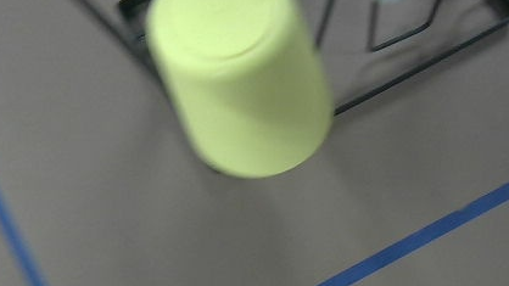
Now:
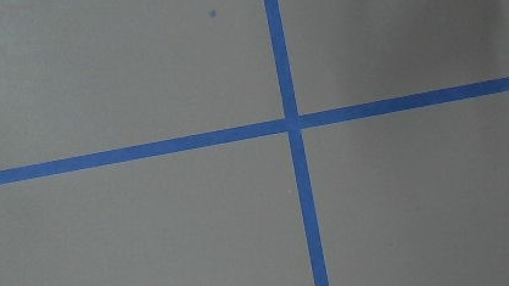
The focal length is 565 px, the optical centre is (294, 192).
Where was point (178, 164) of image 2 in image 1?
out of view
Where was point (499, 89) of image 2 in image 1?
out of view
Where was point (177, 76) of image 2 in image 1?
out of view
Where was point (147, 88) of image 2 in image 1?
out of view
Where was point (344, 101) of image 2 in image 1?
out of view
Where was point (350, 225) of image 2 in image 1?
out of view
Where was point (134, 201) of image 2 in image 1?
out of view
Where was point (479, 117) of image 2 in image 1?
out of view
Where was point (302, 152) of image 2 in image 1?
out of view
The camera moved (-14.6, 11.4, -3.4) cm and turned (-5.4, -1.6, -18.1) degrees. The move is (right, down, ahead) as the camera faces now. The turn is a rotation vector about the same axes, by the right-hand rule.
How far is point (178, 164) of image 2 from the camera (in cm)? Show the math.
Same point in image 1: out of view, so can't triangulate
Depth ≈ 42.0 cm
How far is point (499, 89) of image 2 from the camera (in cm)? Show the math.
Same point in image 1: out of view, so can't triangulate
Depth ≈ 41.2 cm
